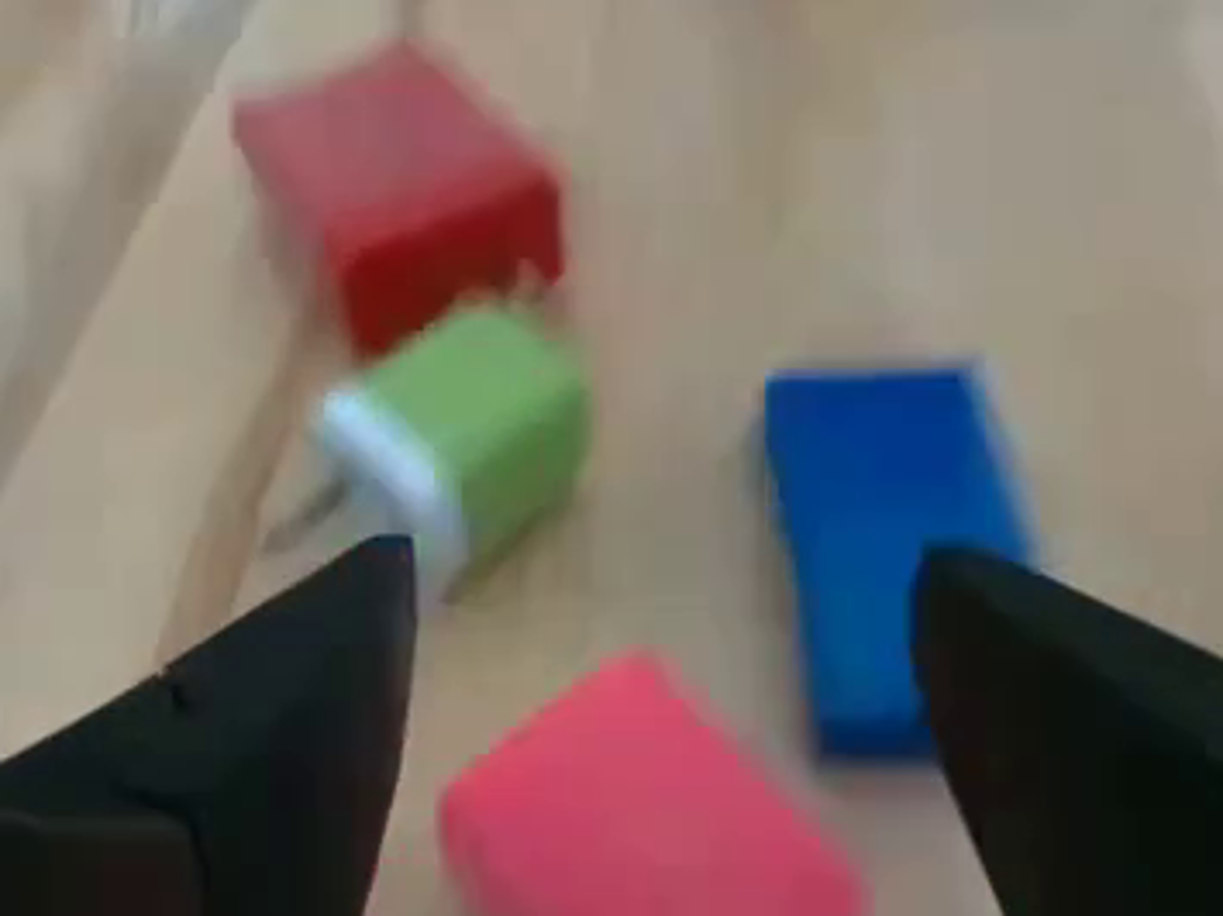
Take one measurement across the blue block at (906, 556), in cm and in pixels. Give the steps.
Physical span: about 3.5 cm
Edge pixels: (794, 575), (1028, 536)
Apparent span = sqrt((1028 - 794)^2 + (575 - 536)^2) = 237 px
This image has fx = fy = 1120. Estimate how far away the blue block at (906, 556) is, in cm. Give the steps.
Depth = focal length * physical span / apparent span = 1120 * 3.5 / 237 = 16.5 cm
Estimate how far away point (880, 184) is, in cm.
24.1
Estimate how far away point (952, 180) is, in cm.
24.1
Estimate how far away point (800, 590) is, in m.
0.16
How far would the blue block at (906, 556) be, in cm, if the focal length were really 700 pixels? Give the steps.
Depth = focal length * physical span / apparent span = 700 * 3.5 / 237 = 10.3 cm
